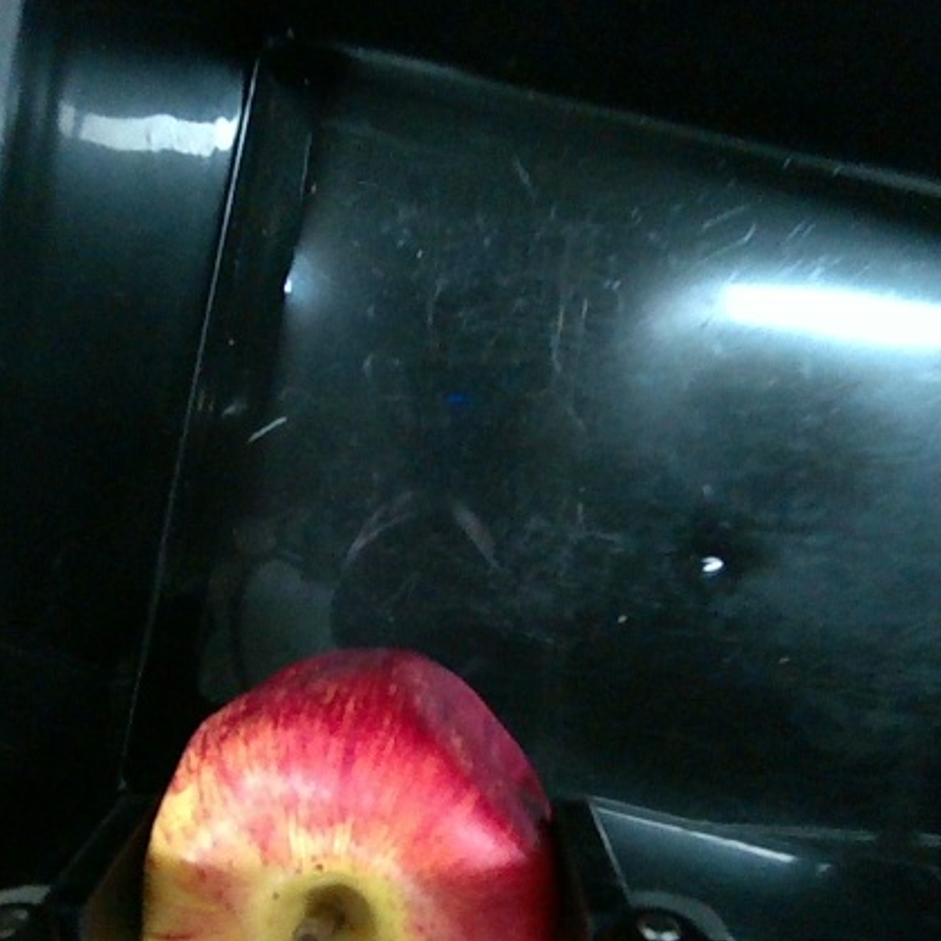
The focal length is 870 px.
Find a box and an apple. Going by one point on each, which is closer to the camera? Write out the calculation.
Box: pixel (70, 438), depth: about 17.9 cm
Apple: pixel (350, 859), depth: about 12.6 cm
Depths: 12.6 < 17.9
Closer to the camera: apple
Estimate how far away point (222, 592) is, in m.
0.246
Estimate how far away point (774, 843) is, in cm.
24.5
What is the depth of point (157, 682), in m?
0.251
